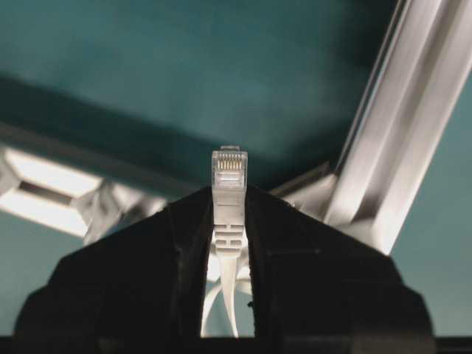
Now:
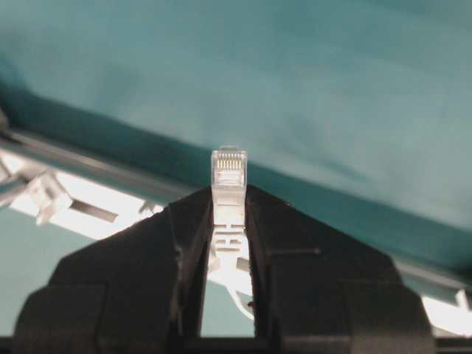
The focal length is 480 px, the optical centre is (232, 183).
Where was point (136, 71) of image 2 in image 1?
out of view
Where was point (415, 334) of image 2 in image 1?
on the gripper
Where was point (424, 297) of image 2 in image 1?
hidden
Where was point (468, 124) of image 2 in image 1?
[235, 46]
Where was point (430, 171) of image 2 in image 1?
[208, 93]
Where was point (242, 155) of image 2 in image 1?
moved
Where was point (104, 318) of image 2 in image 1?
on the gripper
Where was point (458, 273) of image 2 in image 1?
hidden
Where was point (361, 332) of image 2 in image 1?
on the gripper
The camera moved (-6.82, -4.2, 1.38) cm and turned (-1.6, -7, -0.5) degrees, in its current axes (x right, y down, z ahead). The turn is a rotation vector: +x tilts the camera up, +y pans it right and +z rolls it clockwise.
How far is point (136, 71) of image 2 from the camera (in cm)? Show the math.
Match in image 1: out of view, so can't triangulate
Depth by eye ~ 22.9 cm
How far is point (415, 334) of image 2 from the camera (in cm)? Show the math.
Match in image 1: it moves with the camera, so can't triangulate
Depth by eye ~ 6.9 cm
